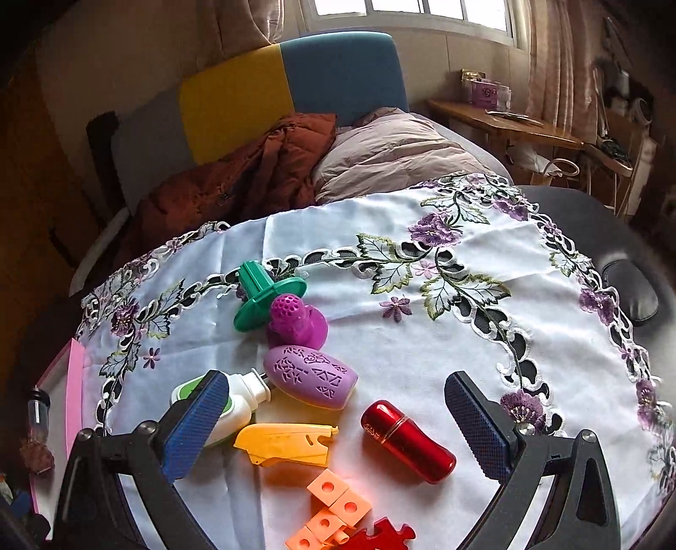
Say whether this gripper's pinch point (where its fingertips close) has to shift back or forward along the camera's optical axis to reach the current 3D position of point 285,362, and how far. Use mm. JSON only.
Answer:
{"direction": "forward", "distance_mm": 57}

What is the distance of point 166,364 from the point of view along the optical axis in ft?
0.740

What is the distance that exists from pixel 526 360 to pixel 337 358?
0.166 metres

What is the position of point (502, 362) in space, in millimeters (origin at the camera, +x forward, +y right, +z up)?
(180, 138, -55)

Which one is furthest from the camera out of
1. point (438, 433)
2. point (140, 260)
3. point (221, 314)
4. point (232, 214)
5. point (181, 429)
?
point (232, 214)

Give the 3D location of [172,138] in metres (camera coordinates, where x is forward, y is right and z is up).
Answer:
(0.643, -0.567, 0.547)

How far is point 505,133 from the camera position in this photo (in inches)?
20.98

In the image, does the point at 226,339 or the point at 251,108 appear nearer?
the point at 226,339

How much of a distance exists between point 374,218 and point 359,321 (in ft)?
0.521

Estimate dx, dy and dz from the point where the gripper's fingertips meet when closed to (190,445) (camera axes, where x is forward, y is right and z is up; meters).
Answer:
(-0.059, -0.052, -0.016)

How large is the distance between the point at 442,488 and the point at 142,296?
1.391 ft

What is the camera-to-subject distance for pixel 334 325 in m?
0.234

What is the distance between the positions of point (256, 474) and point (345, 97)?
90.9 centimetres

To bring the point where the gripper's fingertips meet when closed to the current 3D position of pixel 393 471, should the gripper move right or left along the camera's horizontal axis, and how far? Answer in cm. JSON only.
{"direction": "right", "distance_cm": 3.8}

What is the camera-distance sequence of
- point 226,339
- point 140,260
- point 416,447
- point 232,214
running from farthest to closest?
1. point 232,214
2. point 140,260
3. point 226,339
4. point 416,447

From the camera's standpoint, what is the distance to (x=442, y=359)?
0.638 feet

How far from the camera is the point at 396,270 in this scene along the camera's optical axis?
10.30 inches

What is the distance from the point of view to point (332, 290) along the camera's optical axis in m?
0.260

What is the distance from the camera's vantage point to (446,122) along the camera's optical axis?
771mm

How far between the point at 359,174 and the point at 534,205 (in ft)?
1.058

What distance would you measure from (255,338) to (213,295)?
90 millimetres

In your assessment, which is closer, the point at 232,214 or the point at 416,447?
the point at 416,447

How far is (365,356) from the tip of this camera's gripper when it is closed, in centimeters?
8.5

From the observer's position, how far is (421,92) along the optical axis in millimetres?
851

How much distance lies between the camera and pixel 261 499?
0.139 metres

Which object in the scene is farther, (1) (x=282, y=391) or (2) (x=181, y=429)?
(1) (x=282, y=391)

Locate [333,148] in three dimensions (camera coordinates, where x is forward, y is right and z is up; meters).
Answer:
(0.571, -0.007, 0.367)
